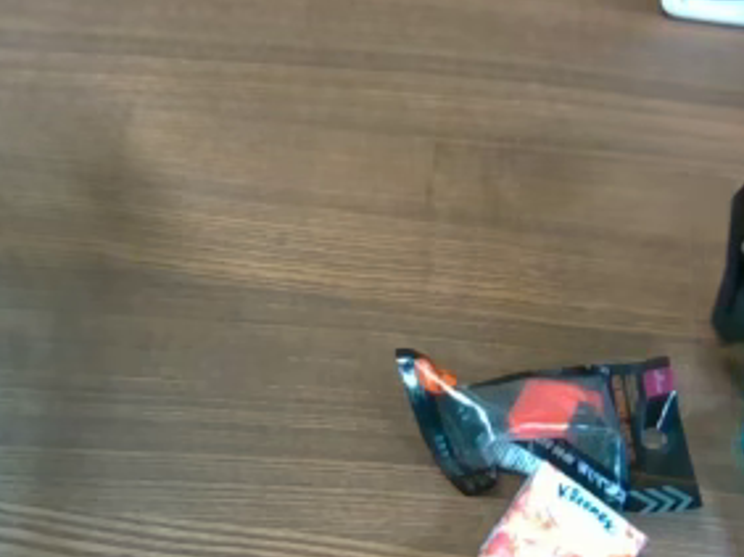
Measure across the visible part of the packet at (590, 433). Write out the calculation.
Physical span ≈ 12.5 cm
Opposite edges: (420, 426), (684, 437)
Apparent span = √((684 - 420)² + (437 - 426)²) = 264 px
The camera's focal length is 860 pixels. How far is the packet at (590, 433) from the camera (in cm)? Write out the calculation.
Distance = focal length · physical span / apparent span = 860 · 12.5 / 264 = 40.7 cm
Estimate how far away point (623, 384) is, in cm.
40.4
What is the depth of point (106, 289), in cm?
41.7
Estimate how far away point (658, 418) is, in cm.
39.5
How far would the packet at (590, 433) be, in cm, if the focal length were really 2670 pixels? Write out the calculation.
Distance = focal length · physical span / apparent span = 2670 · 12.5 / 264 = 126.4 cm
